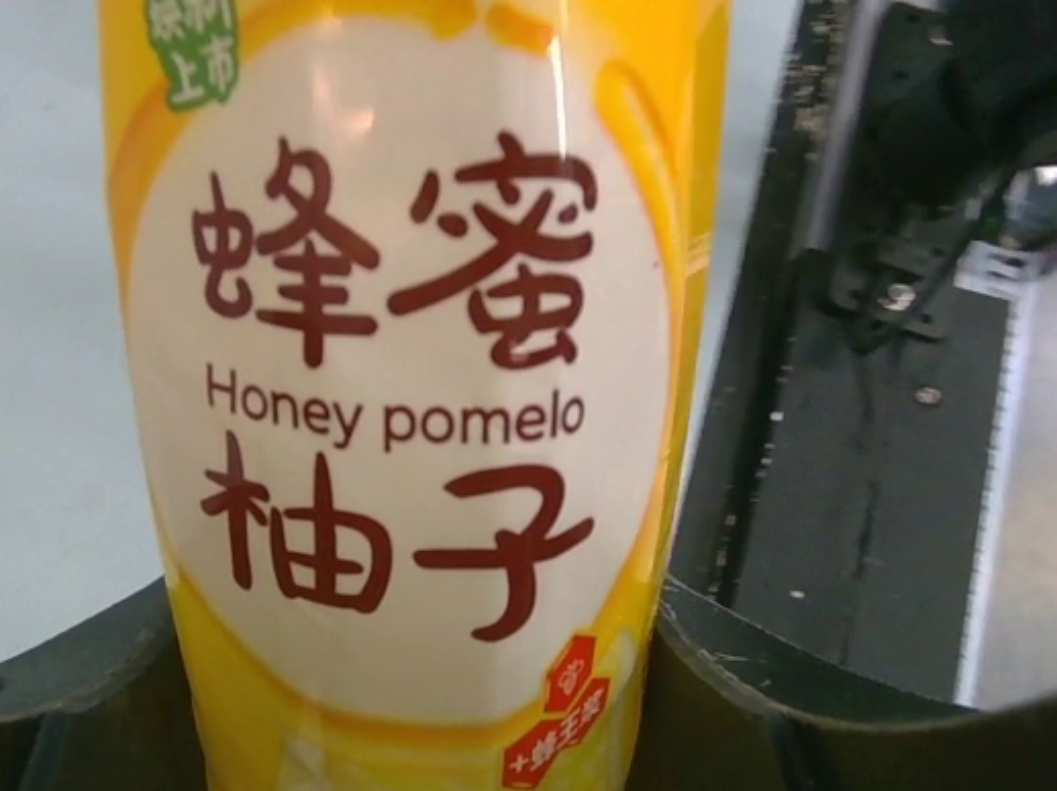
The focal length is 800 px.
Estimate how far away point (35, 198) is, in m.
0.401
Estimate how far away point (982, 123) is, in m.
0.345
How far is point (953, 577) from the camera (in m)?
0.398
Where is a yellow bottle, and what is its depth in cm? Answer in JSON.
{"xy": [415, 172], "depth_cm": 6.0}
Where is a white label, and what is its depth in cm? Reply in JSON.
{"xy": [464, 457], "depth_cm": 6.6}
